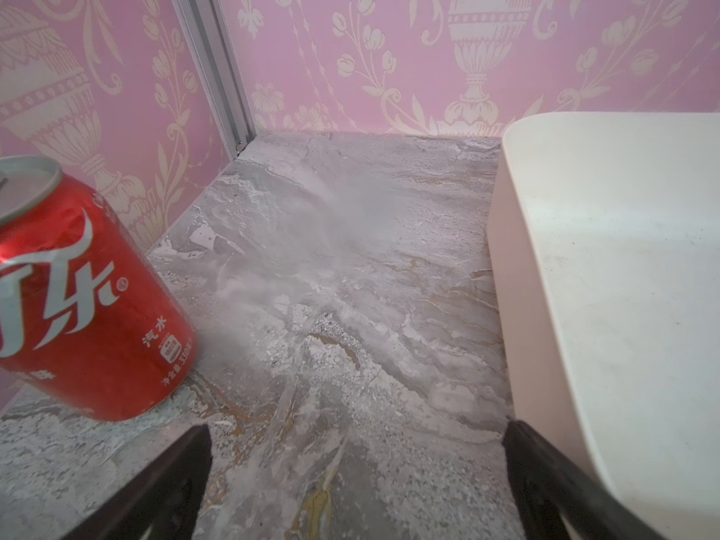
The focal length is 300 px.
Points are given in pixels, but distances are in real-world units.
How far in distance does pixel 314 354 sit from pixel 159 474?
4.55 inches

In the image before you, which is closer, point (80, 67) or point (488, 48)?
point (80, 67)

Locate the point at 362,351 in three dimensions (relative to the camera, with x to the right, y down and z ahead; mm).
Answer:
(1, 46, 186)

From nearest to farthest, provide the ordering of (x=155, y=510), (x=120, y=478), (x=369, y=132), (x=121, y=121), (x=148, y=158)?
(x=155, y=510) < (x=120, y=478) < (x=121, y=121) < (x=148, y=158) < (x=369, y=132)

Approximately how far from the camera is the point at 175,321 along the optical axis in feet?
0.535

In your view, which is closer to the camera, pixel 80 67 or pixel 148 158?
pixel 80 67

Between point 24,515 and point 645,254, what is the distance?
387 millimetres

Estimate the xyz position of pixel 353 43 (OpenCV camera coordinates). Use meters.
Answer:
(-0.008, -0.252, 0.356)

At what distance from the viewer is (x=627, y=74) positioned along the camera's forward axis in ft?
1.063

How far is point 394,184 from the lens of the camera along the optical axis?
304 mm

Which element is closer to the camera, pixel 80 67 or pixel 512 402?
pixel 512 402

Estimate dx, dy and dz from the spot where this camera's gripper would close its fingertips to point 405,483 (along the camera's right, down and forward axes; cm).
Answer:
(2.1, 4.3, 4.5)

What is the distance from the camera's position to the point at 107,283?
0.399ft

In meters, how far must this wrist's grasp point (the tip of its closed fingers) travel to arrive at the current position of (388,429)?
0.068

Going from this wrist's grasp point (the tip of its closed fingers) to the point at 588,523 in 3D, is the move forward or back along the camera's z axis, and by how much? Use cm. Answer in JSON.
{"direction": "back", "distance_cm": 3.2}

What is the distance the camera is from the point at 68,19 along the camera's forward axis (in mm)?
238

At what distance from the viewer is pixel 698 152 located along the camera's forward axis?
0.682 ft

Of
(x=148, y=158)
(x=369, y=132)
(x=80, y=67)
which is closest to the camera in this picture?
(x=80, y=67)

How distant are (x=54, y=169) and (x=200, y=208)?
0.187 m

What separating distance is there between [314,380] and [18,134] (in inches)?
10.67

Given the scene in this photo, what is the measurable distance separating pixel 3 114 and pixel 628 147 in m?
0.438

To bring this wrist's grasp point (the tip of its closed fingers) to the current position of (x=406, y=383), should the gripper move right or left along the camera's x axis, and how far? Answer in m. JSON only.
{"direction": "right", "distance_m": 0.026}

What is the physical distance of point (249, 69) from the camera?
40.0 cm

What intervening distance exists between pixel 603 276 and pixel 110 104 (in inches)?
16.94

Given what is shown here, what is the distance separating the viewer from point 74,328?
0.116 metres

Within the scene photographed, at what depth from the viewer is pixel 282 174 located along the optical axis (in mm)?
329

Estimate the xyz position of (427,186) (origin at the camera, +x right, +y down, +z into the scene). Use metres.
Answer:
(0.066, -0.077, 0.298)
